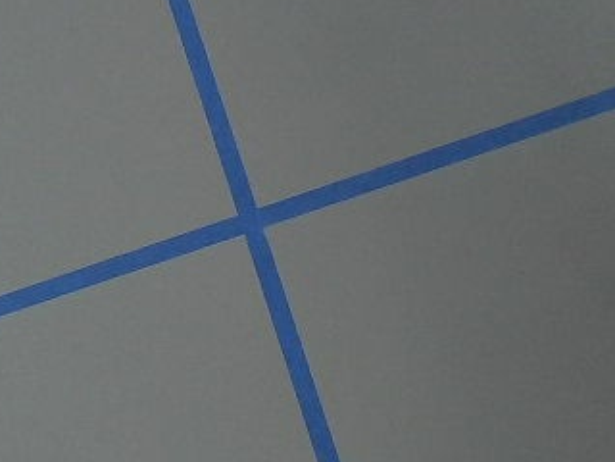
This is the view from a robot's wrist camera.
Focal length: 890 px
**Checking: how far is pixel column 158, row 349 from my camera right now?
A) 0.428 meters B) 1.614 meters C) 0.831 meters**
A

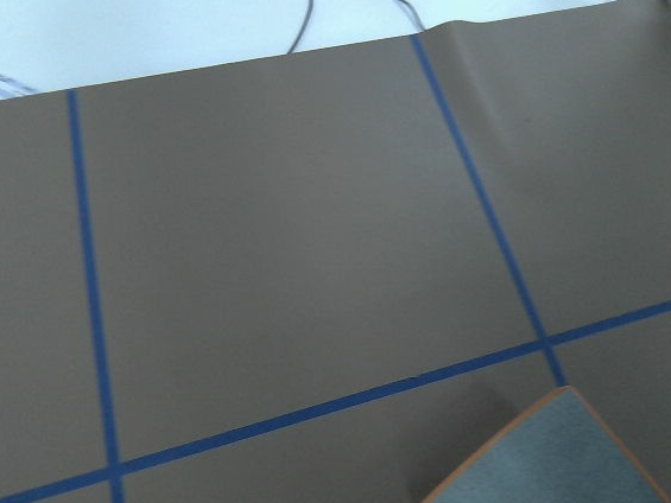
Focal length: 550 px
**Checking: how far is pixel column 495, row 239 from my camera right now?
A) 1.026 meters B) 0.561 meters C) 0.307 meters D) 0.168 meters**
B

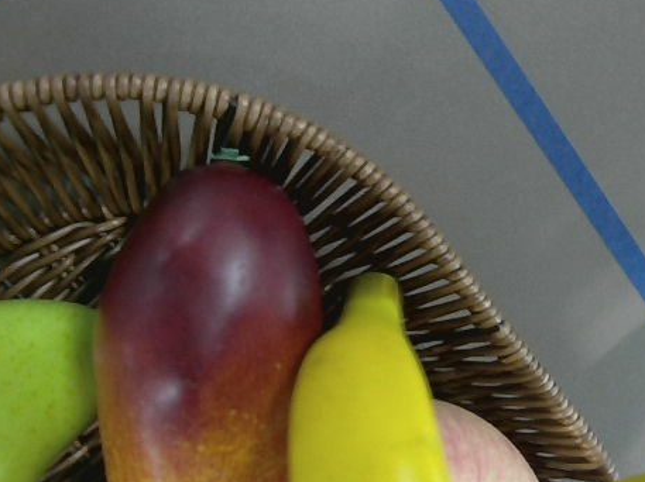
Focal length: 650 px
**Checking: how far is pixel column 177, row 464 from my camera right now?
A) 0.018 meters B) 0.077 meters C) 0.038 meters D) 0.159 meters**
D

